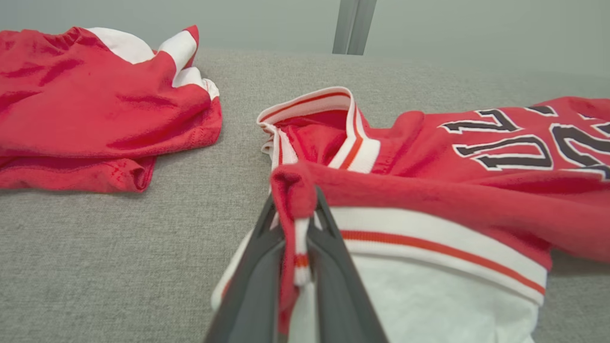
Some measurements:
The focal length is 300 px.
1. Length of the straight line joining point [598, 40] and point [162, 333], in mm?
~1089 millimeters.
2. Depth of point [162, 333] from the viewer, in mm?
~125 millimeters.
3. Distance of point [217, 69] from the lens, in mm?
~307 millimeters.
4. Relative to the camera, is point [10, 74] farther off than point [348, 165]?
Yes.
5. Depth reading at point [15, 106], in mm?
~186 millimeters.
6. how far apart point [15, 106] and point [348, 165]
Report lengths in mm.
~229 millimeters.
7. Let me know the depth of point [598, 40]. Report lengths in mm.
~746 millimeters.
